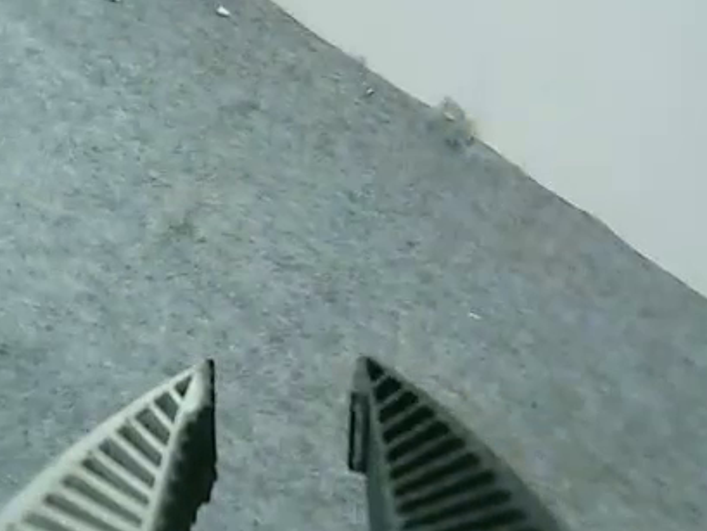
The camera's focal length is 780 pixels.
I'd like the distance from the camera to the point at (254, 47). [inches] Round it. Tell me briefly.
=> Somewhere near 18 in.
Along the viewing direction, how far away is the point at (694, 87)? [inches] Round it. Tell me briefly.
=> Roughly 16 in.
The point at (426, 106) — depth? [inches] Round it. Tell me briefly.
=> Estimated at 19 in.
